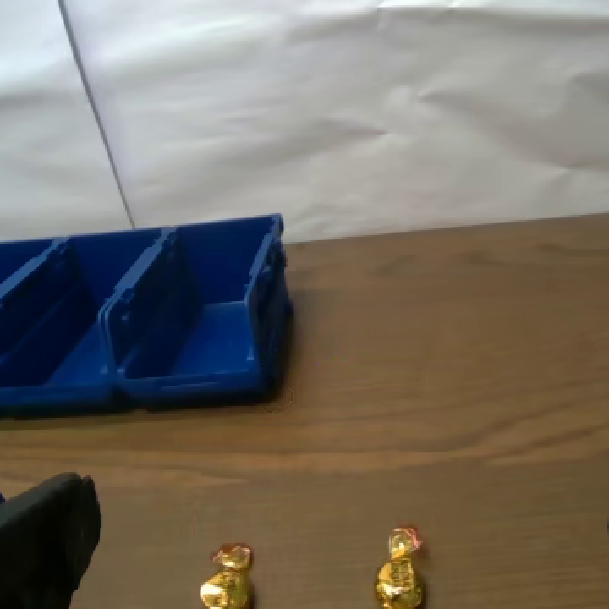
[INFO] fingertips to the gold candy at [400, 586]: right 1 inch, down 6 inches, forward 3 inches
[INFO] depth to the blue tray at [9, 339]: 16 inches
